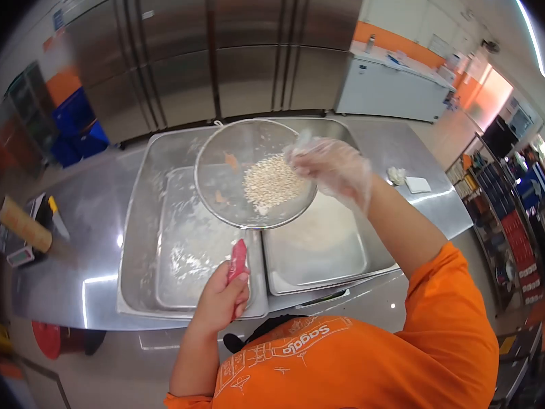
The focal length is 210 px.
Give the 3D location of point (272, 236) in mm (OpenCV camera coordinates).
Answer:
(0, 87, 573)

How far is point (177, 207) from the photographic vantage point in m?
0.606

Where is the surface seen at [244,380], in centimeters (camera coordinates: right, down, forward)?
(-3.9, 22.7, 19.8)

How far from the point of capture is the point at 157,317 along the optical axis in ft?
1.004

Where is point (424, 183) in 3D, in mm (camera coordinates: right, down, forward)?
(651, -97, 726)

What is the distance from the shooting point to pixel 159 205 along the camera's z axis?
58.2cm

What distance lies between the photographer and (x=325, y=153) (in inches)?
10.99

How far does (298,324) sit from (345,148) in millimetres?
325

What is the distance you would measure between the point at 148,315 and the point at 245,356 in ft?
0.691

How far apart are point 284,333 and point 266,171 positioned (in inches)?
13.09

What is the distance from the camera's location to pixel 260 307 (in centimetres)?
35.3

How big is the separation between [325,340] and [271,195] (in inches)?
10.59

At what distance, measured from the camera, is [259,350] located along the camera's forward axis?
25.7cm

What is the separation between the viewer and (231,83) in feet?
5.211

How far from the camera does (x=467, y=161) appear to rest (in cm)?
144.6

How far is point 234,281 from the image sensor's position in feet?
0.902

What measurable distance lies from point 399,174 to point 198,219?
0.748 metres
